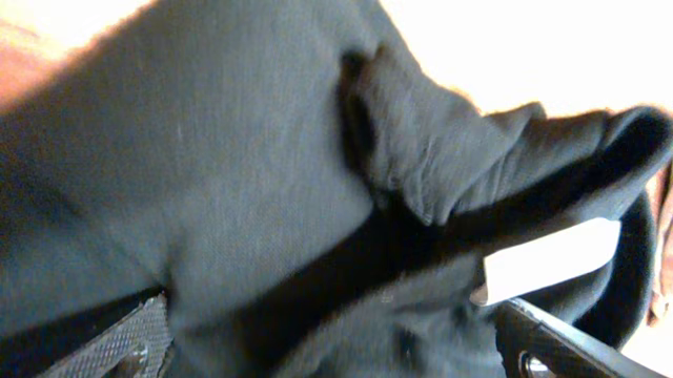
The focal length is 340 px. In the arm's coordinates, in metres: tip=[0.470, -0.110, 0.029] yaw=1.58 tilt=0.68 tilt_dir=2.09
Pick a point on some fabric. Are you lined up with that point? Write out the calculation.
Fabric: at (183, 187)
Where the gripper would land, going straight down: (276, 269)
Gap right in the image ≈ -0.030 m
Gap up in the image ≈ 0.032 m
Image right, in the arm's axes = (cos(yaw), sin(yaw)) = (cos(1.58), sin(1.58)) = (-0.009, 1.000)
Image up, in the arm's axes = (-sin(yaw), cos(yaw)) = (-1.000, -0.009)
Move = gap right · image right + gap up · image up = -0.030 · (-0.009, 1.000) + 0.032 · (-1.000, -0.009) = (-0.032, -0.030) m
Goal = tip + move = (0.470, -0.110) + (-0.032, -0.030) = (0.438, -0.140) m
Length of the move = √((-0.032)² + (-0.030)²) = 0.044 m
Lined up (within 0.02 m)? 0.044 ≥ 0.02, so no
